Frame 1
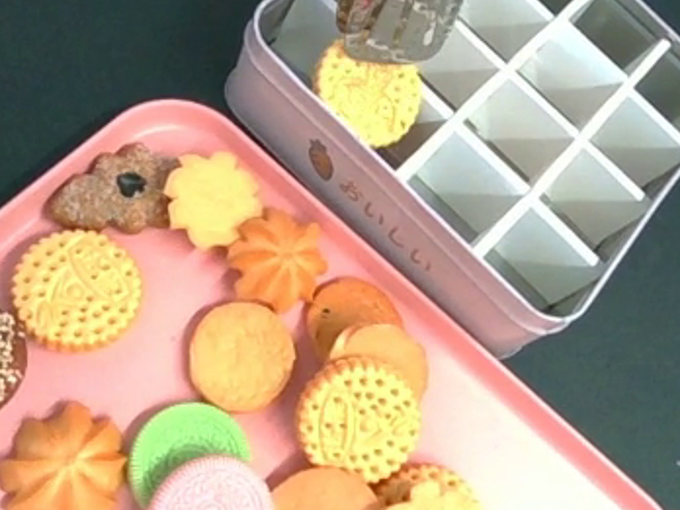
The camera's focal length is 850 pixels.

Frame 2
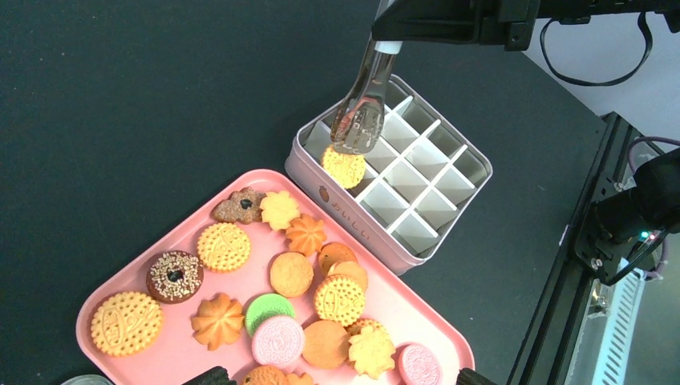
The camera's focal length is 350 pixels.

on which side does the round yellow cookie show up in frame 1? left
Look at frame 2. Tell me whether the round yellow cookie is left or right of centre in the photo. left
